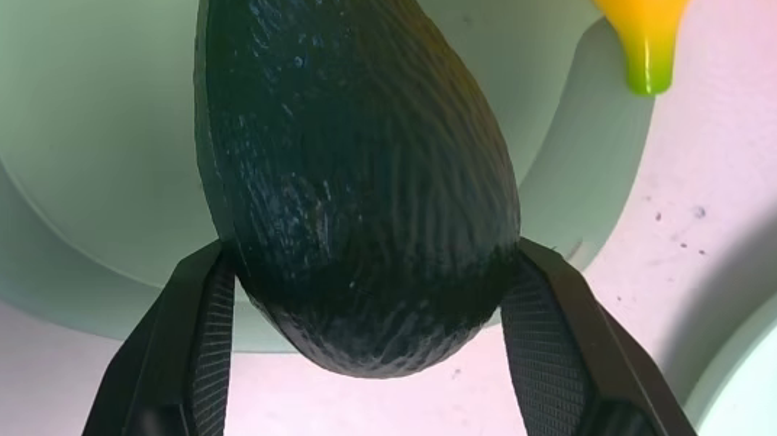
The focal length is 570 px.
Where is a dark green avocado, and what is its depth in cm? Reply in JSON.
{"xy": [358, 175], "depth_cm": 9.0}
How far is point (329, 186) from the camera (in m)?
0.09
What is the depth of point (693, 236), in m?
0.17
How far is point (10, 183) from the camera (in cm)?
16.7
